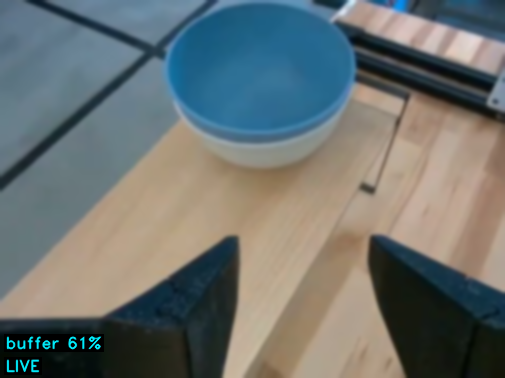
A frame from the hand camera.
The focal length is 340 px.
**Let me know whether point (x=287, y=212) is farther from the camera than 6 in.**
yes

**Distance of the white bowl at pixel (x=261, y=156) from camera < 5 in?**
no

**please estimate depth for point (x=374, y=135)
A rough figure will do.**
13 in

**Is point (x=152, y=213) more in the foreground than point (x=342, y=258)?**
yes

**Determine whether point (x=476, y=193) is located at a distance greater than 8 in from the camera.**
yes

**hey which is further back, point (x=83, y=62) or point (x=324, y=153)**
point (x=83, y=62)

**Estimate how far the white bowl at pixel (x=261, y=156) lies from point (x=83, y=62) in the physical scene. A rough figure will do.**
90 in

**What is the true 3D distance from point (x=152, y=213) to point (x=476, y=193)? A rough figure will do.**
17 in

